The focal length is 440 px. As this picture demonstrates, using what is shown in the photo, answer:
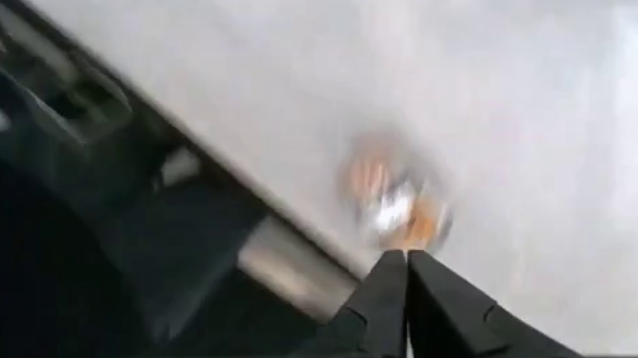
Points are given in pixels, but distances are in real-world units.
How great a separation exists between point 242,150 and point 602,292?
0.799ft

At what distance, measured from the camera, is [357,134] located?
0.839 feet

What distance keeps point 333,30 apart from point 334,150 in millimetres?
74

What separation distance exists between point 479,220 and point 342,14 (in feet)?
0.442

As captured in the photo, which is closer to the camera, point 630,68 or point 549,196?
point 630,68

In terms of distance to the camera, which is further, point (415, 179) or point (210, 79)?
point (210, 79)

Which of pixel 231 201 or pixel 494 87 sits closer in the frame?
pixel 494 87

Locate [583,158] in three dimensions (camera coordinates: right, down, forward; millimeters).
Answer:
(124, -10, 192)

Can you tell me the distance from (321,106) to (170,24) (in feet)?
0.356

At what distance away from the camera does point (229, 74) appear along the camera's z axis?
0.922 feet

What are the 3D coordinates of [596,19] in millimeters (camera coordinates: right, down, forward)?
(108, -62, 161)

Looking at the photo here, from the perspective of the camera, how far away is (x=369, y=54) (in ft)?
0.729

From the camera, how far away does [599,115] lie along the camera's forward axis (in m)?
0.179

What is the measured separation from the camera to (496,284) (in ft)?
0.864

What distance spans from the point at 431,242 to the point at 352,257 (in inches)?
2.77

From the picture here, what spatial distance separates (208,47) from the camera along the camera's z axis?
277 millimetres

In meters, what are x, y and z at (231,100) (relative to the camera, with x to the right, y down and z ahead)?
(-0.055, -0.050, 0.293)

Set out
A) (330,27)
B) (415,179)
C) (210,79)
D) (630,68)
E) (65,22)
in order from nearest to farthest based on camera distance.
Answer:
1. (630,68)
2. (330,27)
3. (415,179)
4. (210,79)
5. (65,22)

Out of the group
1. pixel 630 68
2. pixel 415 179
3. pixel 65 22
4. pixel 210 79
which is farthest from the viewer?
pixel 65 22

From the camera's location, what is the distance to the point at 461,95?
0.681 feet

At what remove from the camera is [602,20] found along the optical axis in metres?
0.160

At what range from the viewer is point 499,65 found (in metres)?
0.191

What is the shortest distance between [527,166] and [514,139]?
1.6cm
